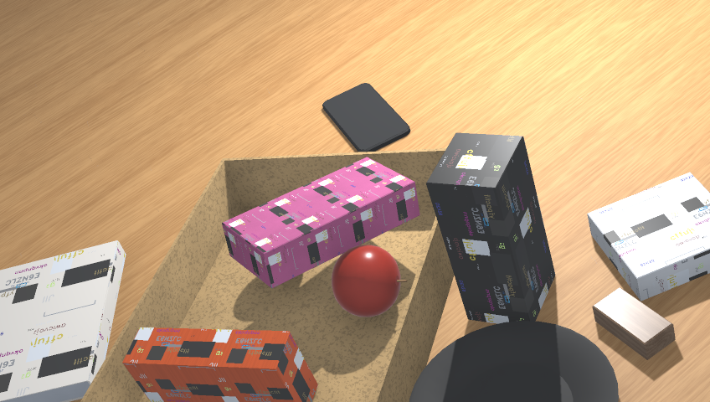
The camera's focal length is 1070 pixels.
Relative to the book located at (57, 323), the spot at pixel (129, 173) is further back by 25 centimetres.
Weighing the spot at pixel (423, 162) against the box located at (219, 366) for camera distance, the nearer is the box located at (219, 366).
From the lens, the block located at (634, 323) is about 98 centimetres away.
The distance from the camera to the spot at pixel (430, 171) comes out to 120 centimetres.
